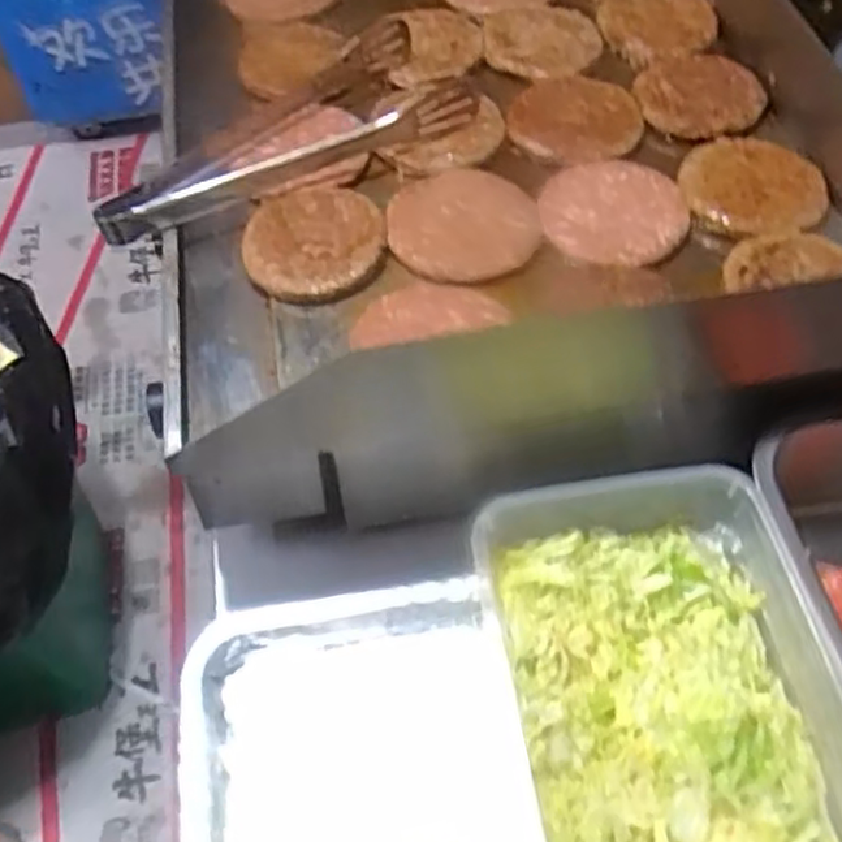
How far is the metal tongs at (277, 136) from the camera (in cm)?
68.2
